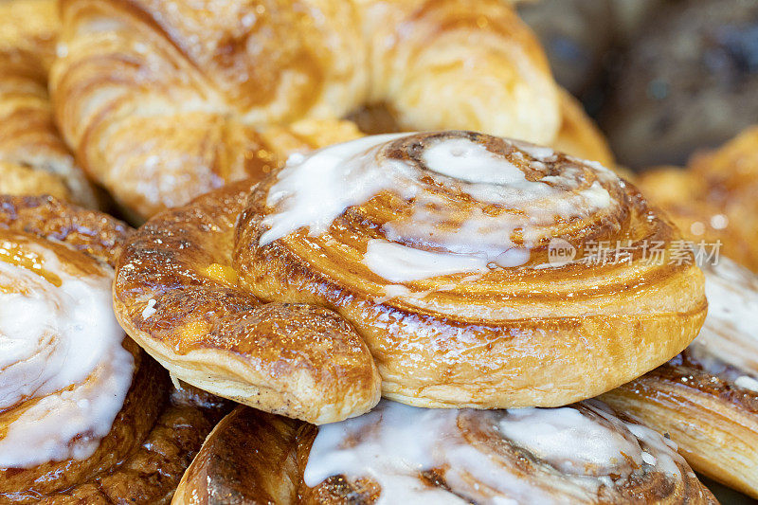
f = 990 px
What's the distance from my viewpoint to point <49, 261> (centimeters)? Number only.
24.0
please estimate depth for the pastry located at <412, 279>
[centimeters] Number only.
20.0
Point <5, 375> — depth (centimeters)? Number only.
21.3
I want to know how far point <571, 191> is from the camera. [centimeters] Number only.
21.5
From where this photo was taken, how far away is point <525, 207> (centimeters)? Number only.
20.9
Quick check: how far is point <5, 375> from the pastry located at <412, 279> (centimeters)? Number only.
9.0
